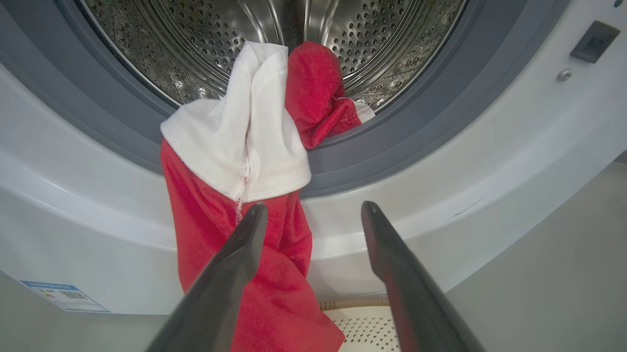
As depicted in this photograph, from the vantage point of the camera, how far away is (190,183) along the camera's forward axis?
0.17 metres

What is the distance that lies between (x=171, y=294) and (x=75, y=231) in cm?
16.8

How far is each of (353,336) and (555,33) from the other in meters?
0.47

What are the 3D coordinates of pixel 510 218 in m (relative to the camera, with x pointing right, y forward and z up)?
(0.206, 0.246, -0.029)

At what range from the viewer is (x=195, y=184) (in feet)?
0.58

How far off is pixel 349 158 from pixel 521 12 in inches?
5.64

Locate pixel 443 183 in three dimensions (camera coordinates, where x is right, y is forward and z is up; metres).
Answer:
(0.124, 0.227, 0.007)

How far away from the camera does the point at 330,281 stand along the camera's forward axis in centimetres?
33.4

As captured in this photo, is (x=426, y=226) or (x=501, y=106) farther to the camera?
(x=426, y=226)

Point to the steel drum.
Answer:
[196, 38]

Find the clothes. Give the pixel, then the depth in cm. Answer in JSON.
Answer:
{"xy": [235, 161], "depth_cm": 18.1}

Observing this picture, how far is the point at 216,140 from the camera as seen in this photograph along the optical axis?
0.575 ft

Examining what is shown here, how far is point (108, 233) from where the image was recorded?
22.8 centimetres

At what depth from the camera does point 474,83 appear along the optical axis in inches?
6.18

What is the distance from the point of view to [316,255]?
0.28 metres

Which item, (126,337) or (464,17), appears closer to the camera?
(464,17)

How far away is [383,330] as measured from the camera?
0.40 metres

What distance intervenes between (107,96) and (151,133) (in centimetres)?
3.9

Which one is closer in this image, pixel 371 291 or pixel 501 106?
pixel 501 106
